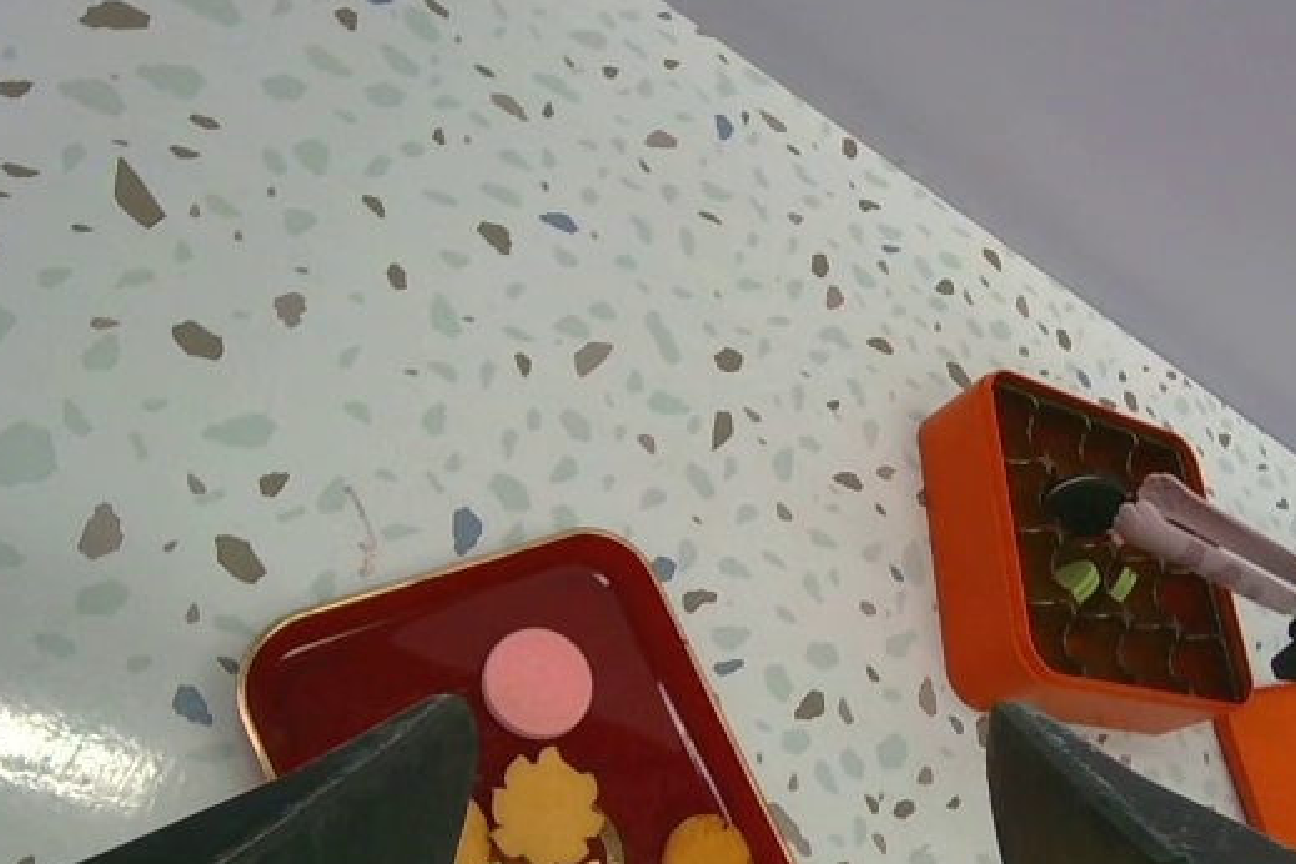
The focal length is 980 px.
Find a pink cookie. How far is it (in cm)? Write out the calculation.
Position in the image: (535, 672)
Opposite edges: (536, 628), (536, 737)
Size in pixels = 737 - 628 = 109 px
True size ≈ 4.5 cm
Distance from the camera = focal length · true size / size in pixels = 980 · 4.5 / 109 = 40.5 cm
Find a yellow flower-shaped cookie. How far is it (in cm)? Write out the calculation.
Position in the image: (548, 817)
Opposite edges: (503, 786), (593, 835)
Size in pixels = √((593 - 503)² + (835 - 786)²) = 102 px
True size ≈ 3.8 cm
Distance from the camera = focal length · true size / size in pixels = 980 · 3.8 / 102 = 36.5 cm
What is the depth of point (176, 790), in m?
0.31
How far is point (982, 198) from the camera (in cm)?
70.6
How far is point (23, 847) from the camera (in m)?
0.29
